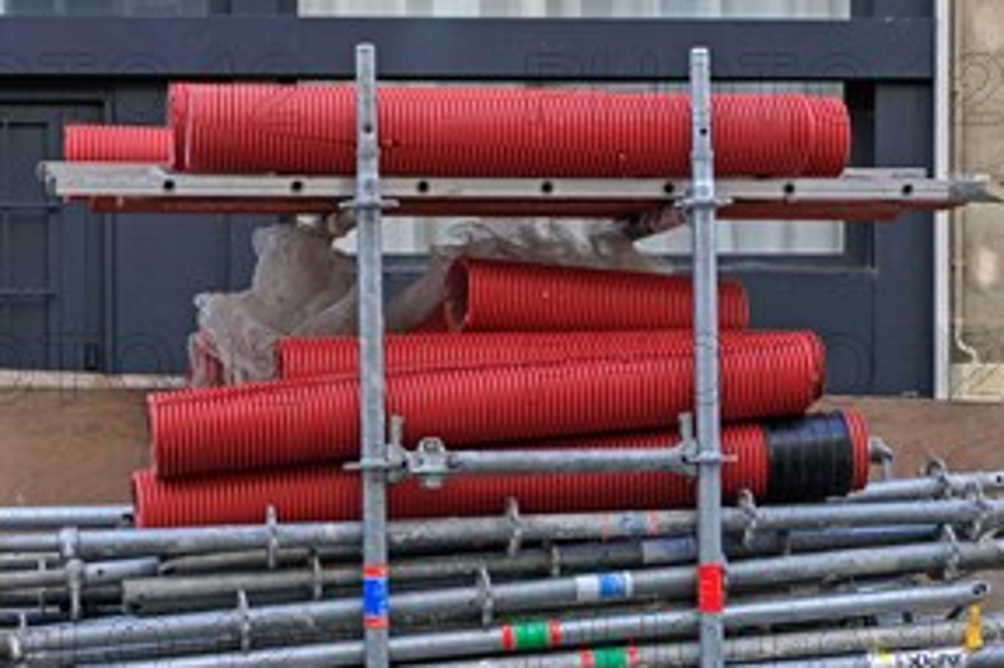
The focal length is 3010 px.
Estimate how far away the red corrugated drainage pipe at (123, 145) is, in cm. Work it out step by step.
Edge pixels: (62, 142), (172, 146)
Physical size ≈ 27.3 cm
Apparent size = √((172 - 62)² + (146 - 142)²) = 110 px
Distance = focal length × physical size / apparent size = 3010 × 27.3 / 110 = 747.0 cm
